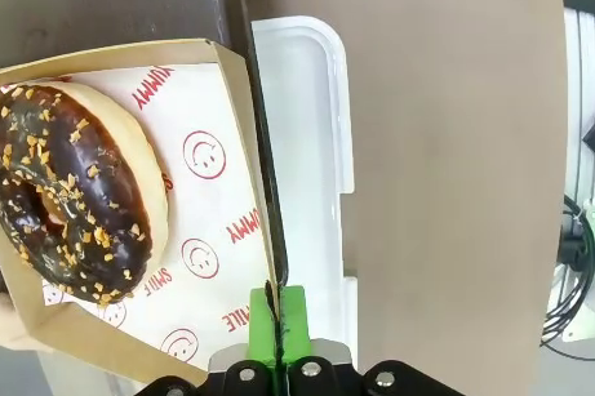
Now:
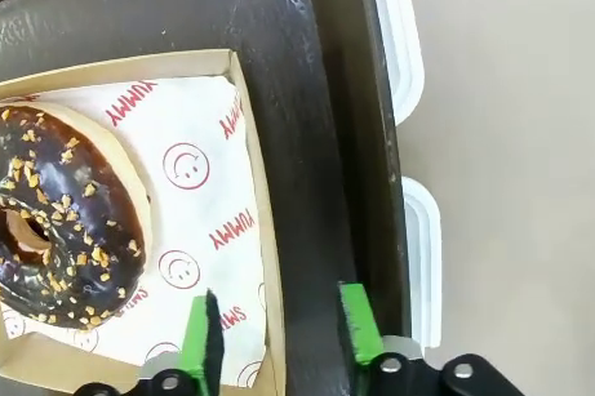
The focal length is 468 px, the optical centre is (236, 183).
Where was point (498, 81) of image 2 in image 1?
out of view
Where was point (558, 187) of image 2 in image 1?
[467, 48]
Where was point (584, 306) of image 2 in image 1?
[512, 182]
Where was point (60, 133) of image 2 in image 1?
moved
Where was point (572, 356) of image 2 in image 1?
[506, 244]
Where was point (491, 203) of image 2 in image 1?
[400, 55]
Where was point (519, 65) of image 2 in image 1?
out of view
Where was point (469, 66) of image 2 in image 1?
out of view
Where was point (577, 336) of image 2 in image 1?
[509, 218]
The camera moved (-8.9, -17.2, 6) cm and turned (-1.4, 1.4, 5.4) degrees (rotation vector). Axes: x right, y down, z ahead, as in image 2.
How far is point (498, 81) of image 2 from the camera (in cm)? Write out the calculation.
Match in image 1: out of view, so can't triangulate
Estimated depth ≈ 34.5 cm
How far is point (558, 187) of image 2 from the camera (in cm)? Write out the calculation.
Match in image 1: (467, 48)
Lens distortion: too large to triangulate
Estimated depth ≈ 36.3 cm
